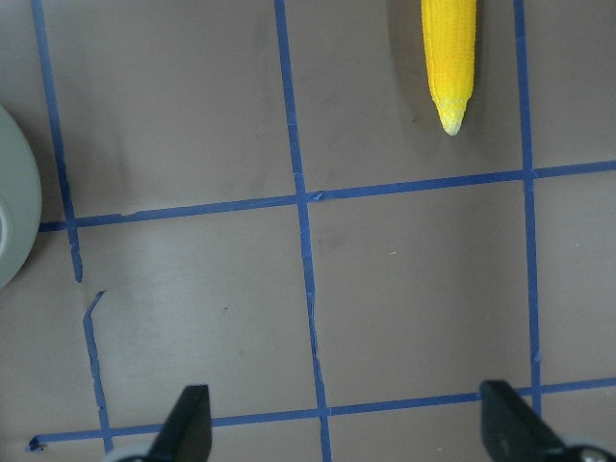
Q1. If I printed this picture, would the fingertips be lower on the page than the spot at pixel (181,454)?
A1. no

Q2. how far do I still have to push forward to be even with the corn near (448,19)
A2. about 0.266 m

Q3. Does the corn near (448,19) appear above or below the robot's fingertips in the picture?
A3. above

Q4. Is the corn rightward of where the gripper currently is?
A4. yes

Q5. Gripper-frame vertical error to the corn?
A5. 0.223 m up

